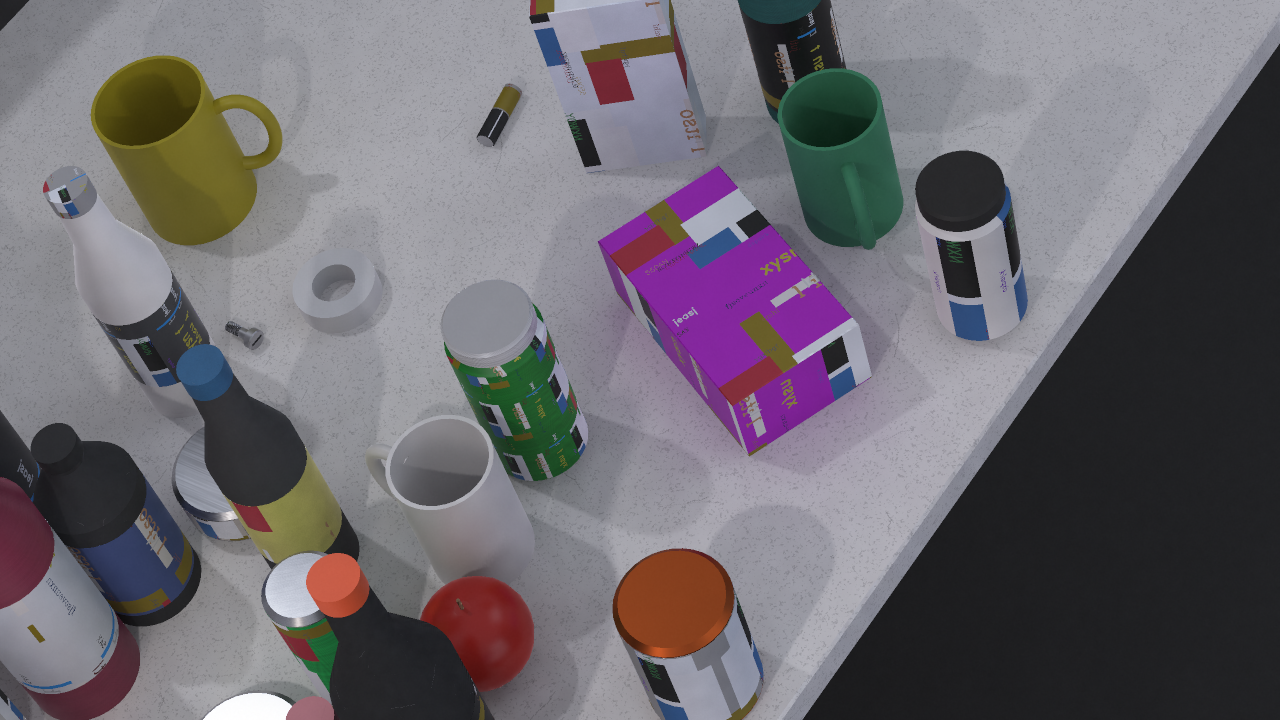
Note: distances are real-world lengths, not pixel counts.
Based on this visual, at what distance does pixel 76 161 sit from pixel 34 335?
6.30 inches

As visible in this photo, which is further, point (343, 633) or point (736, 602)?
point (736, 602)

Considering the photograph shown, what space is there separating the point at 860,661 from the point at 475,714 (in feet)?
3.566

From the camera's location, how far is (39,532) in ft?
5.539

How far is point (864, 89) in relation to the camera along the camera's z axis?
184.7 cm

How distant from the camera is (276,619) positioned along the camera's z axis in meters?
1.667

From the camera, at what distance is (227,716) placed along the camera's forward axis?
5.740 ft

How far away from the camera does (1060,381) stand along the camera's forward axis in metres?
2.753

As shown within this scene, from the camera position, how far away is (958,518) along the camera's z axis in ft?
8.825

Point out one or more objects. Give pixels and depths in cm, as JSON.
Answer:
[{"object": "can", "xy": [688, 637], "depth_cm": 162.4}, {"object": "battery", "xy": [499, 115], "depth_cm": 201.4}]

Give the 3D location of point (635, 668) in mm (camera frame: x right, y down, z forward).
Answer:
(-3, 187, 1673)

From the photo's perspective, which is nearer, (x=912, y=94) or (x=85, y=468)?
(x=85, y=468)

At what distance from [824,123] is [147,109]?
50.2 cm

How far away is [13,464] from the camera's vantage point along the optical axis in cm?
183.2

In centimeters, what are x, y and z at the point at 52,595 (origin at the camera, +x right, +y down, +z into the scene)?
(-36.4, 14.6, 171.1)

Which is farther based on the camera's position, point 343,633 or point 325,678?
point 325,678

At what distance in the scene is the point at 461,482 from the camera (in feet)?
5.954

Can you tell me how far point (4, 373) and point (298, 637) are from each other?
1.431 feet
